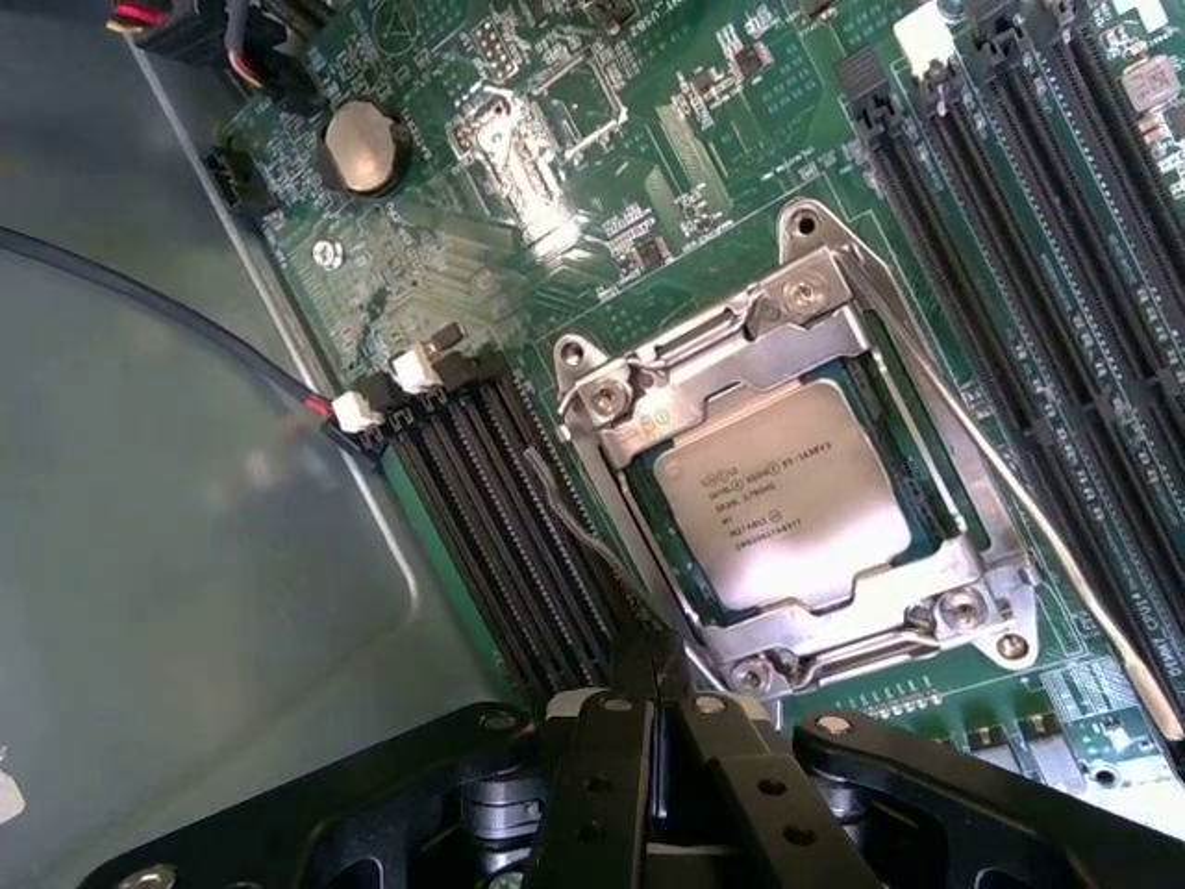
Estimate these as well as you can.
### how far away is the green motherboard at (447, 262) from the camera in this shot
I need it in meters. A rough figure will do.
It's 0.17 m away.

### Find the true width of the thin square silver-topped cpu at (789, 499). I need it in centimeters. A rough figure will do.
Close to 4 cm.

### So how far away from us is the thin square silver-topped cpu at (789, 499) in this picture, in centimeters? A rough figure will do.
Maybe 15 cm.

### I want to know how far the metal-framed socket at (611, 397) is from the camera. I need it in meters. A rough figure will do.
It's 0.16 m away.

